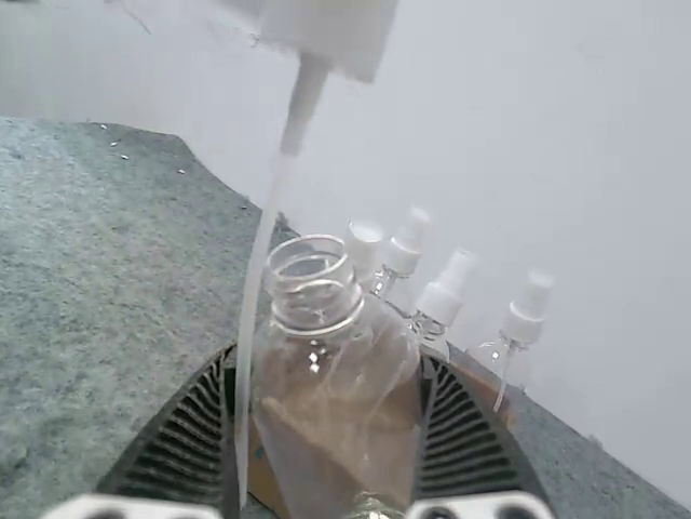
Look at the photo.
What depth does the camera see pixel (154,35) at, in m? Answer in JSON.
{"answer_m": 0.770}

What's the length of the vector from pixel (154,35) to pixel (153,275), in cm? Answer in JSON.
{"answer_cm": 50.9}

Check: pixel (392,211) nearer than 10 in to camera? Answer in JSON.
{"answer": false}

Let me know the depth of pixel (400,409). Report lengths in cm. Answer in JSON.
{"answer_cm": 11.4}

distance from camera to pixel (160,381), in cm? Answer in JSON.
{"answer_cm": 33.3}

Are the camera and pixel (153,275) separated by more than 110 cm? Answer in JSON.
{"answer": false}

